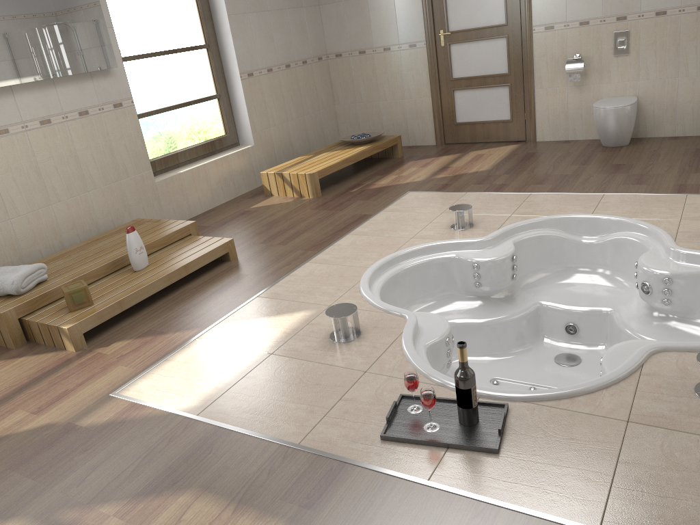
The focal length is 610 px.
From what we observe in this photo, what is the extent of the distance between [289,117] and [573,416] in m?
4.89

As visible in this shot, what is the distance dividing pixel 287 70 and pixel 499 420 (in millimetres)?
4968

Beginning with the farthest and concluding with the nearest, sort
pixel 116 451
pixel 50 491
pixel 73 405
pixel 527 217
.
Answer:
pixel 527 217
pixel 73 405
pixel 116 451
pixel 50 491

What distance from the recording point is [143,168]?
4775 mm

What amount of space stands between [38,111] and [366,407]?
316cm

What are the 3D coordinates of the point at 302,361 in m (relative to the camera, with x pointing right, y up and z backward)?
(-0.21, -0.44, -2.67)

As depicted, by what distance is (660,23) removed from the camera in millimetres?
5073

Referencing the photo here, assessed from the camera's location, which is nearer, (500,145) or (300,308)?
(300,308)

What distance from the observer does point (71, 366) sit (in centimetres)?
297

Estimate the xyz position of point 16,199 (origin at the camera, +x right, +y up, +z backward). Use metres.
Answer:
(-2.16, 0.41, -3.94)

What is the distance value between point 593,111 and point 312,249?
3234 mm

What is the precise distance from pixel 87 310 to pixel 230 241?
1061 millimetres

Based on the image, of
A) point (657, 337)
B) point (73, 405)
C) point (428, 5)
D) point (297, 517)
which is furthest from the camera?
point (428, 5)

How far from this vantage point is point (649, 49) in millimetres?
5183

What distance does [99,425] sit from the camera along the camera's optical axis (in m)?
2.44

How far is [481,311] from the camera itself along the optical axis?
12.1 feet

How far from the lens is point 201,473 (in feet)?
6.80

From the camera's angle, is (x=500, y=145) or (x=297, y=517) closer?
(x=297, y=517)

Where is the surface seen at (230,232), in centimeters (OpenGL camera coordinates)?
(-92, 23, -467)

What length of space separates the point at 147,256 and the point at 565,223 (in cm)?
263

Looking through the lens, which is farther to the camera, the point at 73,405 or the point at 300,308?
the point at 300,308

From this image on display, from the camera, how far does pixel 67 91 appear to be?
418cm

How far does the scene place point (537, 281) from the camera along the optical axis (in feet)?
12.7
